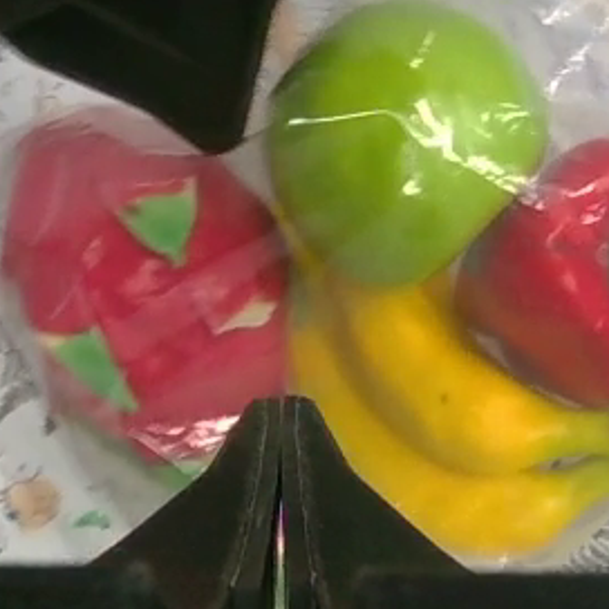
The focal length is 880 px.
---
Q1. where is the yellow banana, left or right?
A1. right

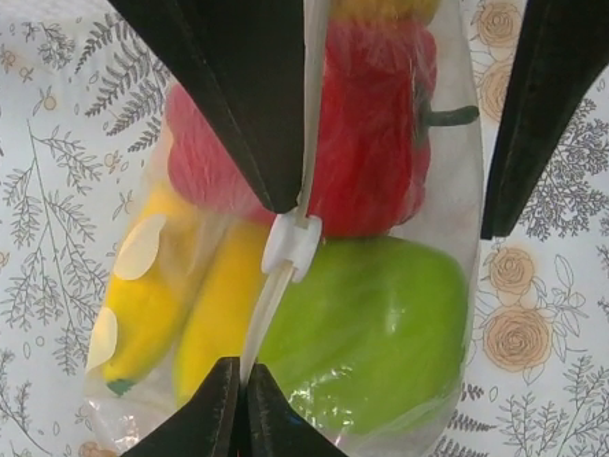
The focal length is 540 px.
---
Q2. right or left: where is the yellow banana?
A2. left

